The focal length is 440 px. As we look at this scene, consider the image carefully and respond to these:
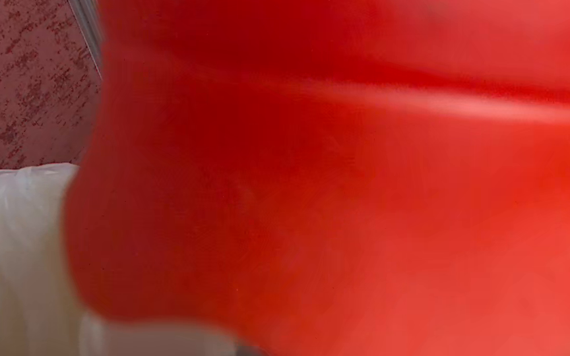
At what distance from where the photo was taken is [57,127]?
2.544 feet

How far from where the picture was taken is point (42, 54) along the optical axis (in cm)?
73.8

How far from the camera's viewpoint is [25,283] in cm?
29.0

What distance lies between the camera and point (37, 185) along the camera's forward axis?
0.868 feet

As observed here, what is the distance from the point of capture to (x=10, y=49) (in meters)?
0.68

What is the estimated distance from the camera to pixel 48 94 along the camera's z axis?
2.470 feet

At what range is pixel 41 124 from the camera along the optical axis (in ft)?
2.44
